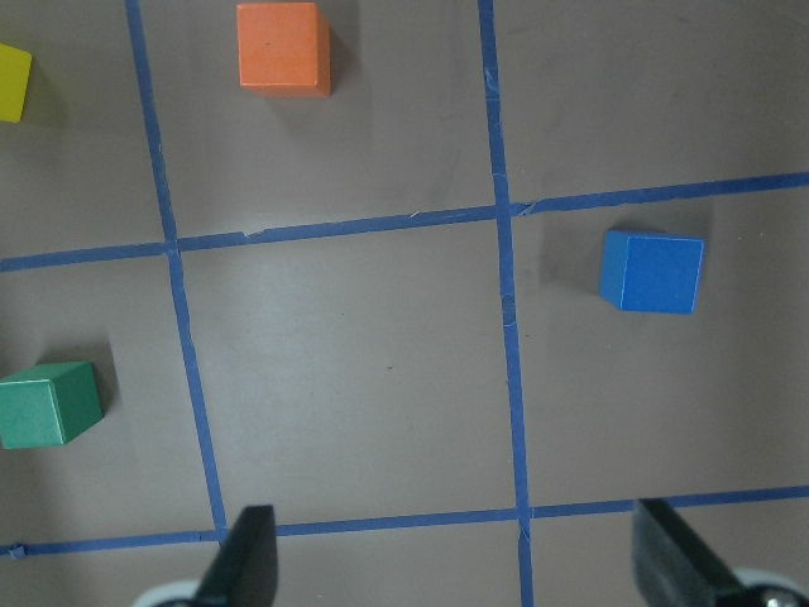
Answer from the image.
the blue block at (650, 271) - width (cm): 6.3
